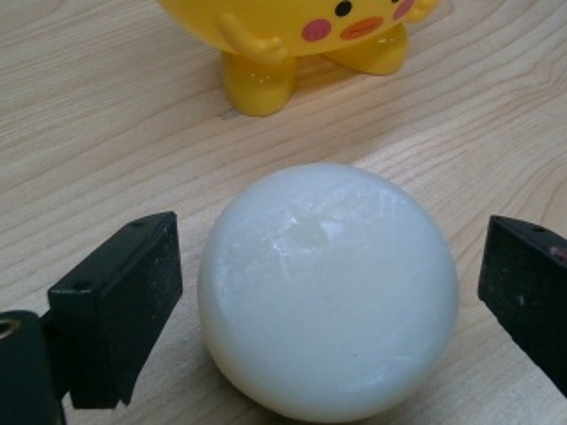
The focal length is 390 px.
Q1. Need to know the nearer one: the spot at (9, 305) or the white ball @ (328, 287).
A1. the white ball @ (328, 287)

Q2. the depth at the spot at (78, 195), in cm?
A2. The spot at (78, 195) sits about 14.1 cm away.

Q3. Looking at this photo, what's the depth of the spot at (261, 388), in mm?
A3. Close to 85 mm.

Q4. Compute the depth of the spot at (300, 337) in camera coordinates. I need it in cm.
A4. It's about 8.4 cm away.

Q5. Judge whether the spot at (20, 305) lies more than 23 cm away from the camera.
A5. No.

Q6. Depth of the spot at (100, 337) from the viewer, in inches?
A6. Maybe 2.5 in.

